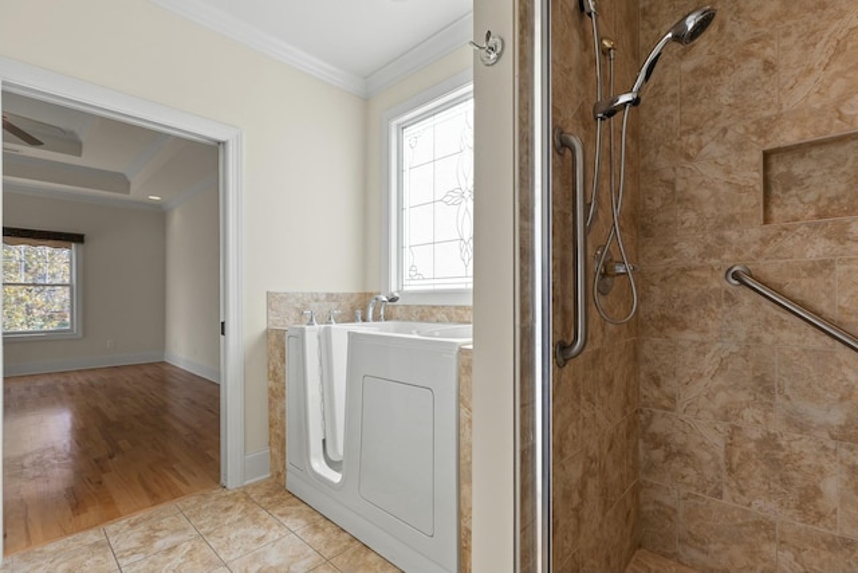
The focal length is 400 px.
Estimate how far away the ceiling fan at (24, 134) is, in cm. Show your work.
Opposite edges: (3, 115), (43, 145)
Actual size ~ 37.8 cm
Size in the image = sqrt((43 - 3)**2 + (145 - 115)**2) = 50 px
Depth = focal length * actual size / size in the image = 400 * 37.8 / 50 = 302.4 cm
